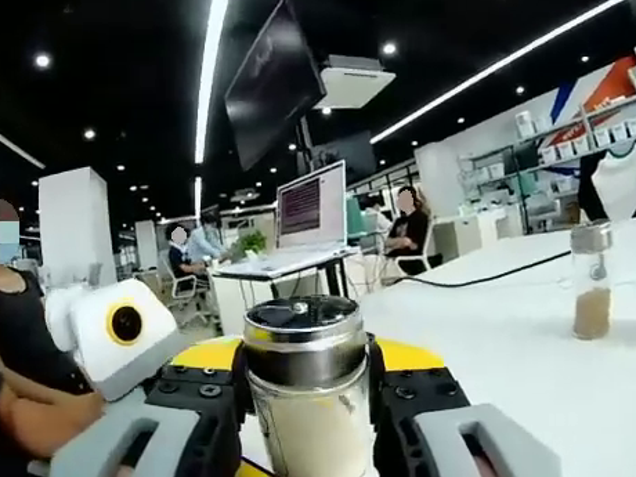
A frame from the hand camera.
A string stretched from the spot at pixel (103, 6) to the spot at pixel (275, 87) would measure 88.3 inches.
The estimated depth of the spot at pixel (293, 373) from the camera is 3.6 inches.
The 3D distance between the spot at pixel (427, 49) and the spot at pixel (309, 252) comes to 141.1 inches.
